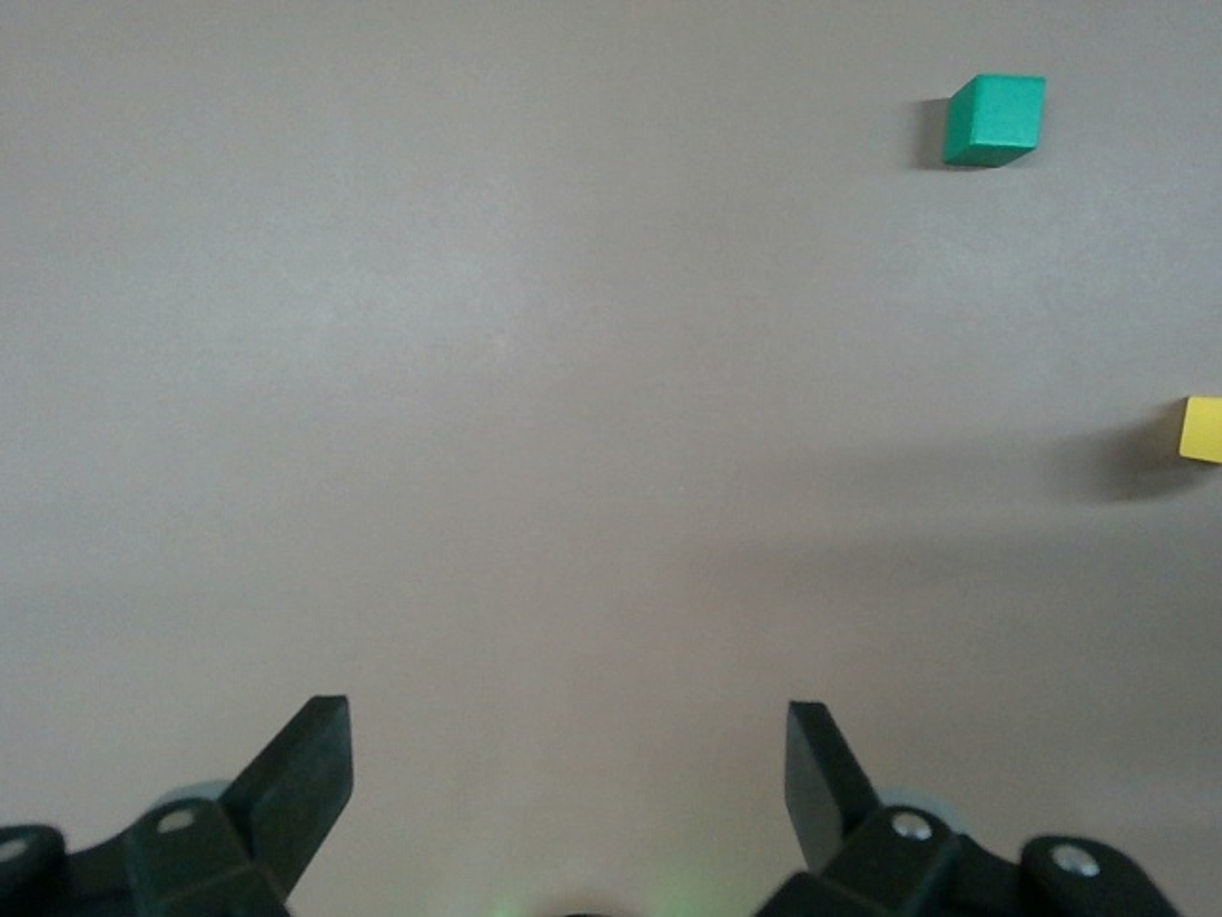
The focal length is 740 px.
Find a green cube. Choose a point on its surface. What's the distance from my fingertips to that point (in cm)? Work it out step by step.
Where the fingertips would meet: at (570, 746), depth ≈ 16.4 cm
Green cube: at (995, 113), depth ≈ 52.8 cm
Ahead = object depth - fingertip depth = 52.8 - 16.4 = 36.4 cm
Right of the fingertips ≈ 28.4 cm
Down from the fingertips ≈ -31.7 cm
Straight-line distance = √(ahead² + right² + down²) = √(36.4² + 28.4² + (-31.7)²) = 56.0 cm
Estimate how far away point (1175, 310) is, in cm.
59.0
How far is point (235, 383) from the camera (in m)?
0.62
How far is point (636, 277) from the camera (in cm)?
60.0
